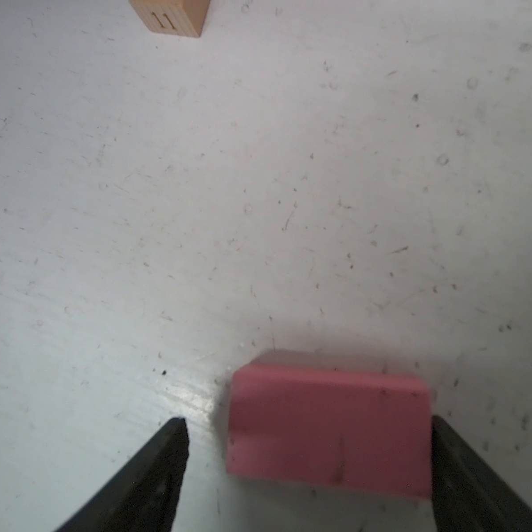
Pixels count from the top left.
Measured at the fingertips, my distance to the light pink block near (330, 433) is 1 cm.
